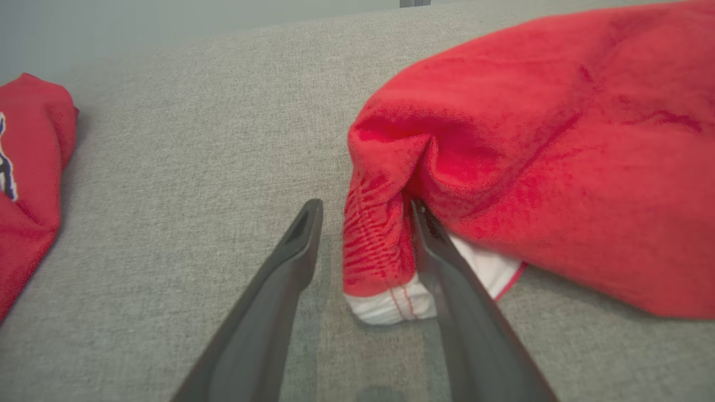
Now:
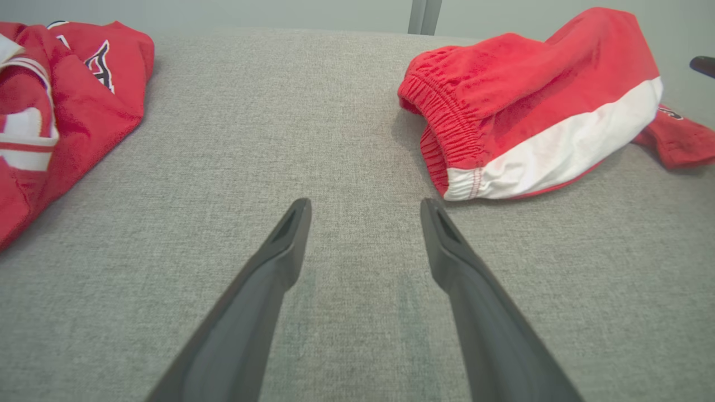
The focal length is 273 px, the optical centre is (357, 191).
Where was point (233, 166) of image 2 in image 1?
[183, 303]
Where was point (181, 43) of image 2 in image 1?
[117, 80]
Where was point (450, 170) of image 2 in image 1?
moved
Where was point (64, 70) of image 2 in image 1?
out of view
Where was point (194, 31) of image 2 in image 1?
[134, 58]
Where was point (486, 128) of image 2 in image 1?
moved
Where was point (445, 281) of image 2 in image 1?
on the gripper
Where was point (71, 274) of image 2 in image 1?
out of view
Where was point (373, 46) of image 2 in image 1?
[365, 39]
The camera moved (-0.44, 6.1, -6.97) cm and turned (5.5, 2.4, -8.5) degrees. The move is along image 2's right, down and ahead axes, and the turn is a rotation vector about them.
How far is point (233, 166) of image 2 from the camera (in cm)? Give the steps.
Same point in image 1: (183, 303)
Lens distortion: small
Without the rotation = (183, 303) rotated by (-5.5, -2.4, 8.5) degrees = (141, 308)
Disparity in y = 308 - 166 = 142 px
Pixels from centre = 308 - 191 = 117 px
Depth = (focal length × move down - pixels from centre × move ahead) / disparity = (273 × 6.1 - 117 × (-6.97)) / 142 = (1665.3 - (-815.49)) / 142 = 2480.79 / 142 = 17.5 cm
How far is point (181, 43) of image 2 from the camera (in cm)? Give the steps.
Same point in image 1: (117, 80)
Lens distortion: too large to triangulate
Depth by eye ≈ 29.4 cm
